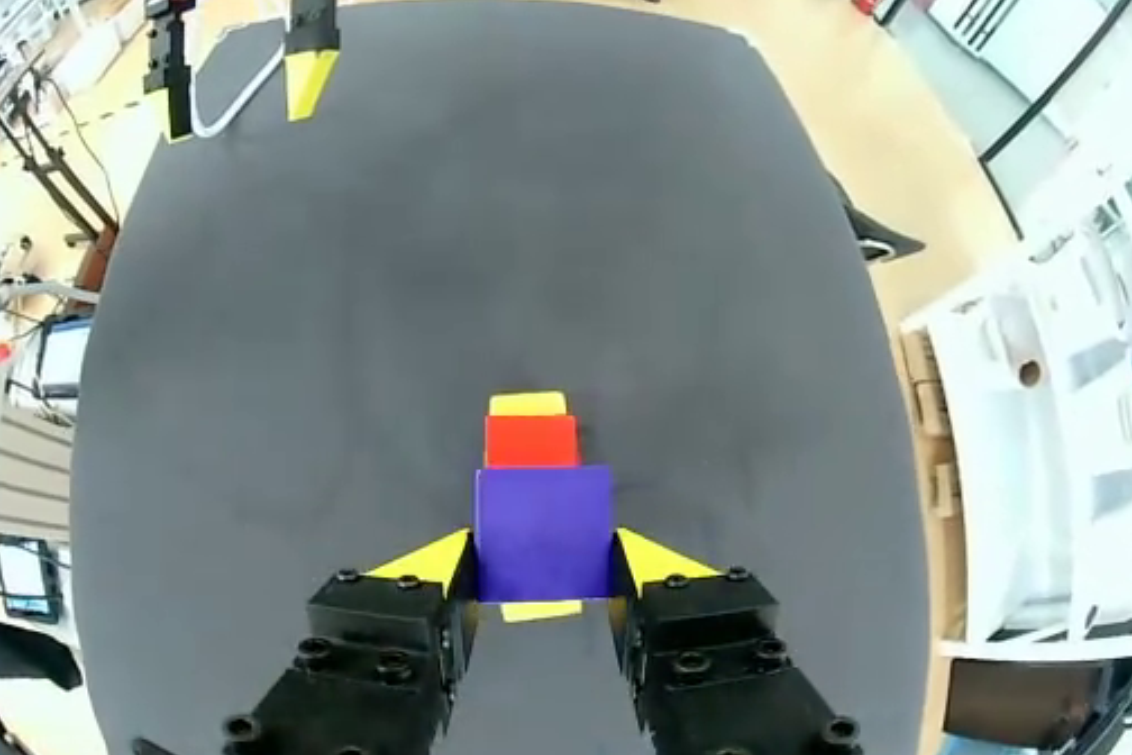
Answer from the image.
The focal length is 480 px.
Question: Determine the physical width of the purple cube. Measure in cm. Round it. Spell it out.
Answer: Three centimetres

Question: Range to the purple cube, in cm? Round it. Spell it out.
Answer: Eleven centimetres

